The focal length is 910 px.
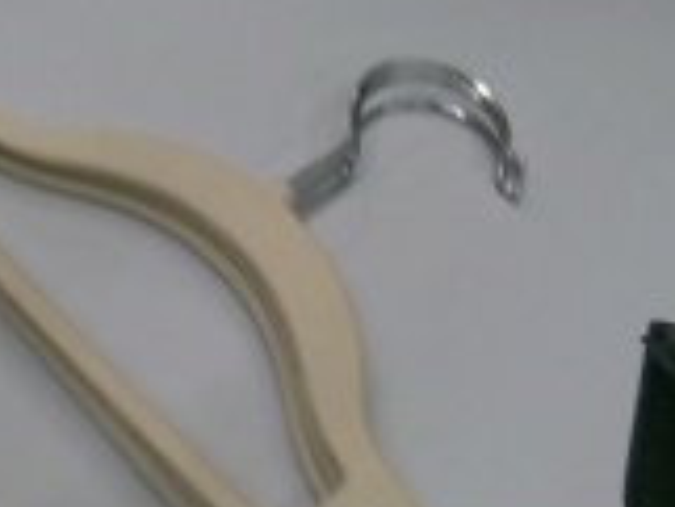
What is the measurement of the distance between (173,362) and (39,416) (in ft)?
0.118

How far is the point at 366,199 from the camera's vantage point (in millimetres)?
270

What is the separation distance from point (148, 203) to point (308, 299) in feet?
0.181

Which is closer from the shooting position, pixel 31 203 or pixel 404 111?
pixel 31 203

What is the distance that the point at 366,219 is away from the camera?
0.869 feet

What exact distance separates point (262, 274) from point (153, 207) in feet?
0.128

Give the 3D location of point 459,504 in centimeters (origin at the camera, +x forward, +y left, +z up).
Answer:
(21.3, -2.8, -5.8)

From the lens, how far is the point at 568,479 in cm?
22.2

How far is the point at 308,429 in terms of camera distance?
218mm

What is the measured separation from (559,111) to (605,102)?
16mm

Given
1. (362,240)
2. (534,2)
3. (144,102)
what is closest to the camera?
(362,240)

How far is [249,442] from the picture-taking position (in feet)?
0.705

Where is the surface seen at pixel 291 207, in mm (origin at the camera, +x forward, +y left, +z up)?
(261, 14, 13)

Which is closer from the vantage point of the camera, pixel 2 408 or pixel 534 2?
pixel 2 408

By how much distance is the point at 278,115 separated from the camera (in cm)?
28.8

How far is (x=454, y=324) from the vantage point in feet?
0.806

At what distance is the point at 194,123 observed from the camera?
0.280 m
